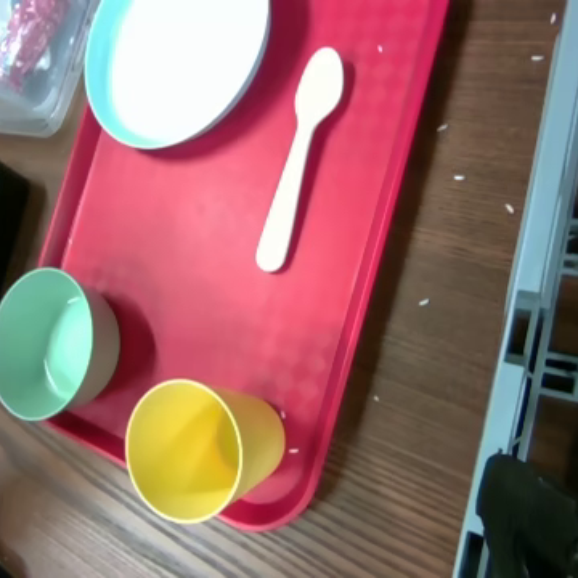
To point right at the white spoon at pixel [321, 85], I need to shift 6.0 cm to the right and 4.9 cm up.
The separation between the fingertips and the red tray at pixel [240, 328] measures 27.8 cm.
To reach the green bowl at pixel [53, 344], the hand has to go left.
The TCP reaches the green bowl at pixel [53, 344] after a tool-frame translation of 15.8 cm to the left, 16.1 cm down and 31.8 cm forward.
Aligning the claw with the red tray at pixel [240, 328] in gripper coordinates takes 0.4 cm to the right and 11.0 cm down.
